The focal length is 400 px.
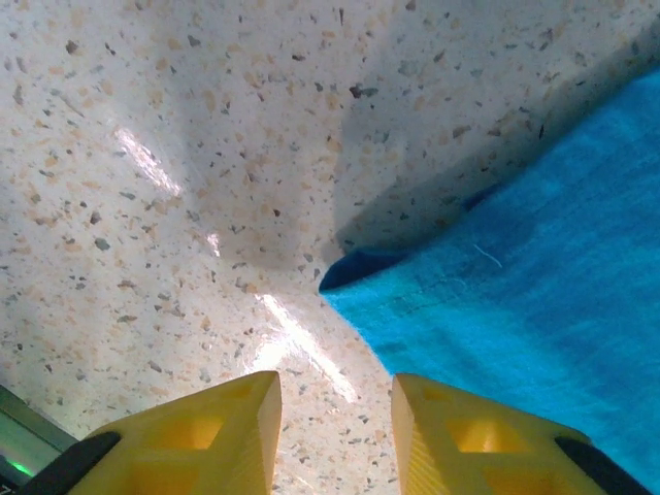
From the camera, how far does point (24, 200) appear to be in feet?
0.328

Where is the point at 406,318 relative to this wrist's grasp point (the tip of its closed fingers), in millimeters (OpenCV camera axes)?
(20, -14, 19)

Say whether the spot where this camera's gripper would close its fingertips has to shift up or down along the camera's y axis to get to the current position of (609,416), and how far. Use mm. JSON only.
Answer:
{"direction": "down", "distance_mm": 21}

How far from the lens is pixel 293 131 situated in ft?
0.318

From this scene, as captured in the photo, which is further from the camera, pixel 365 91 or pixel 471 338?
pixel 471 338

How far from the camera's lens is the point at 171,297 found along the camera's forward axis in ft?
0.372

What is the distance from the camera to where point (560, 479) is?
53 mm

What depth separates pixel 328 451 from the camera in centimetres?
14.1

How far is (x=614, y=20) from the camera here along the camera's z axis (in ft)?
0.298

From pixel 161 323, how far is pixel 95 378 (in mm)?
31

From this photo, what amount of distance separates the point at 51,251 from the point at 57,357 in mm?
35

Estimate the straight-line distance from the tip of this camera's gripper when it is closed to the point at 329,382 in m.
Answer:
0.037

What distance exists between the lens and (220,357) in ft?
0.402

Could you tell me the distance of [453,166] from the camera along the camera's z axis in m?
0.102

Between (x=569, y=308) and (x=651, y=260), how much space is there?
23 millimetres

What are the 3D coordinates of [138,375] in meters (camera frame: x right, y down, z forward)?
(-0.059, 0.040, 0.123)

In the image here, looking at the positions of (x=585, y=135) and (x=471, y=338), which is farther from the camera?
(x=471, y=338)

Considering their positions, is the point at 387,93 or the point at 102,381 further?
the point at 102,381

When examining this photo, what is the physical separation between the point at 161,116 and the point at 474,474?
0.310ft

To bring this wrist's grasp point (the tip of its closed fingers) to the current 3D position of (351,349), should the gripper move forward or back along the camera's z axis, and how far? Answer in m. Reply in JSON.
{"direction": "forward", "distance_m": 0.031}

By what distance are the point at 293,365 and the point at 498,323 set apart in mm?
62

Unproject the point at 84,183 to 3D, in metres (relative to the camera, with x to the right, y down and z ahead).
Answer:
(-0.061, -0.016, 0.099)

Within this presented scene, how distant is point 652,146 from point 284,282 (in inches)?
3.82

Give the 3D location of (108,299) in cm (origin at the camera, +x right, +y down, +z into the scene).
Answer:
(-6.3, 1.5, 11.3)

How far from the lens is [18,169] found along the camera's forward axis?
0.097 meters
